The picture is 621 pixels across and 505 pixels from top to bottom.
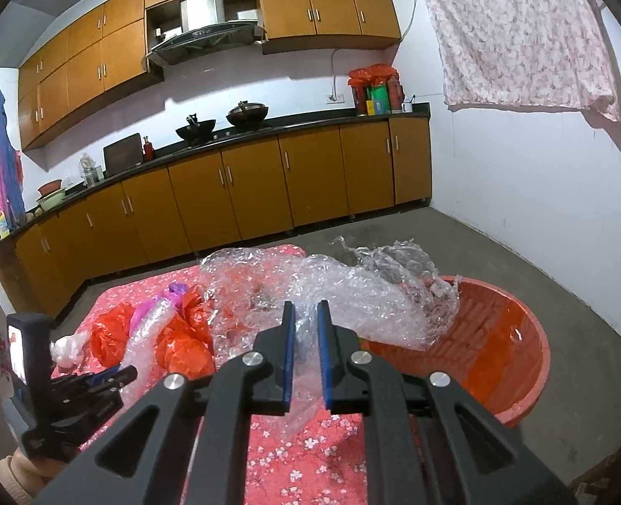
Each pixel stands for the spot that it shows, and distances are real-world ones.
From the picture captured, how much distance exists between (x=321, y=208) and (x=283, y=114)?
911 mm

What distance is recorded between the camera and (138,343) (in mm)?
229

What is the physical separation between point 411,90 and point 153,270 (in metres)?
2.507

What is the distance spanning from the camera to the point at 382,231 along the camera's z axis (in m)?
1.693

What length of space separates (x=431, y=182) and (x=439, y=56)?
1023 mm

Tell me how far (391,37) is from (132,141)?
234.9 centimetres

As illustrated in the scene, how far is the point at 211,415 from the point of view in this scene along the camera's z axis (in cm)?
5.0

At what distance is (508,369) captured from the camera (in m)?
0.279

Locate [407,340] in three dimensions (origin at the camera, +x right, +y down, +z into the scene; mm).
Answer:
(50, 46, 120)

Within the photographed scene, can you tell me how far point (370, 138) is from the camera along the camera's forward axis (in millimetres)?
1623

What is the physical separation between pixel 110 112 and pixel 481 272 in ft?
9.998

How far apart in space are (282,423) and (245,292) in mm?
80

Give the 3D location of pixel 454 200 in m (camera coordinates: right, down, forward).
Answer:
(1.062, -0.376, 1.645)

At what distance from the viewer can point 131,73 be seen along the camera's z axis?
1.165 metres

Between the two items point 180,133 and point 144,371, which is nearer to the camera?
point 144,371

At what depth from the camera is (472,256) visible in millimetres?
1257

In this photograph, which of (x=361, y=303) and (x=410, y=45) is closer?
(x=361, y=303)

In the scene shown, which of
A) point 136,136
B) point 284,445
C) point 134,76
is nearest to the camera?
point 284,445

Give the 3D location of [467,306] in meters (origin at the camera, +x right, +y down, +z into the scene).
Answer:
(0.271, 0.095, 0.375)

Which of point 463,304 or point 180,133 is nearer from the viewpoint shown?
point 463,304

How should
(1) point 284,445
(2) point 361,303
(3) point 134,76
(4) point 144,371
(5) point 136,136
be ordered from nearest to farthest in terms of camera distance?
1. (2) point 361,303
2. (1) point 284,445
3. (4) point 144,371
4. (3) point 134,76
5. (5) point 136,136

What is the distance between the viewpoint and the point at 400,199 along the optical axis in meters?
1.880

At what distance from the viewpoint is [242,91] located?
176.0cm
